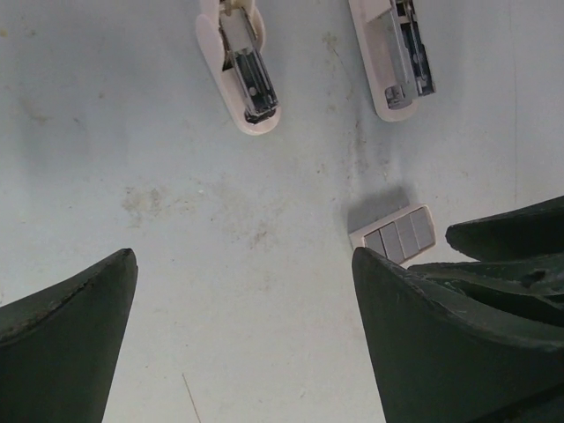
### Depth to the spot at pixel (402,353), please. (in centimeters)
10.6 cm

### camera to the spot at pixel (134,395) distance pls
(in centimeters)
18.8 cm

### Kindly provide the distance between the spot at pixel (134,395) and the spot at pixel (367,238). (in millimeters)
158 mm

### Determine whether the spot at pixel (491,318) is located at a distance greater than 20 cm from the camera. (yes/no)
no

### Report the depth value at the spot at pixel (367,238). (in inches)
9.3 in

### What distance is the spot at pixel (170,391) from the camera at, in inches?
7.7 in

